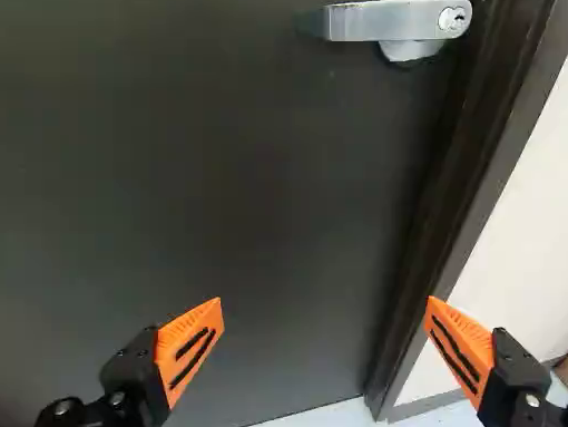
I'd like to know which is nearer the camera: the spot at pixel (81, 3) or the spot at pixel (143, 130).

the spot at pixel (81, 3)

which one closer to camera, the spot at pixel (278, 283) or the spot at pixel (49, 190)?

the spot at pixel (49, 190)

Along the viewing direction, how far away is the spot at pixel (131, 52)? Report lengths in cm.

approximately 27.8 centimetres

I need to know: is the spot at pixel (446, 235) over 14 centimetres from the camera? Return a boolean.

true

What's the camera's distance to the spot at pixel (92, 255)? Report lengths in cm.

approximately 38.9 centimetres

